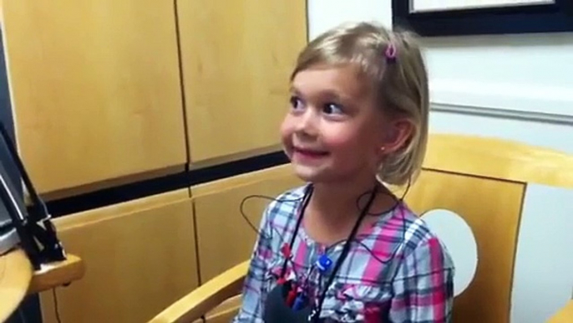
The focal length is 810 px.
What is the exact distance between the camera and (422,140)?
122cm

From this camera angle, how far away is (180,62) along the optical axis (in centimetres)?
178

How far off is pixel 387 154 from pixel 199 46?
2.40 ft

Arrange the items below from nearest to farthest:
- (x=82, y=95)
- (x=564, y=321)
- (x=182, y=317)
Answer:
(x=564, y=321) < (x=182, y=317) < (x=82, y=95)

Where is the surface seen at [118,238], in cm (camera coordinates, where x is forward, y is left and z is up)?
(173, 36, -16)

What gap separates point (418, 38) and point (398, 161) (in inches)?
19.2

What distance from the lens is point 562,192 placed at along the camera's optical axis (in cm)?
143

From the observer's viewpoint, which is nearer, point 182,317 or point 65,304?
point 182,317

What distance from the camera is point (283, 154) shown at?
2.04m

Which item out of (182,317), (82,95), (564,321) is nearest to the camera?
(564,321)

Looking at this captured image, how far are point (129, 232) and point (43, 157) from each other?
26 cm

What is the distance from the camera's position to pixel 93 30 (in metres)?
1.63

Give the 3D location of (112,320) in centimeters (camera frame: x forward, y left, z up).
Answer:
(175, 37, -34)

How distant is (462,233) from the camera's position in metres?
1.49

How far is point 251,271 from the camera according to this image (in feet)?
4.41

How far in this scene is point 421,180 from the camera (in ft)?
4.60

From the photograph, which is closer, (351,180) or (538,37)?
(351,180)

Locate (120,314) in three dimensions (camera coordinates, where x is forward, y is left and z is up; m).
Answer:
(1.76, 0.36, -0.33)

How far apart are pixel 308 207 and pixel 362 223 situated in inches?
4.2

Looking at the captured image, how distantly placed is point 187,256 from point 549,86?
34.4 inches

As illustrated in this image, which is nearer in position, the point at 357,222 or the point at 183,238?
the point at 357,222

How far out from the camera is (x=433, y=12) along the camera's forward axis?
5.28 feet

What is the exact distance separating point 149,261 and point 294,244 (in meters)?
0.61
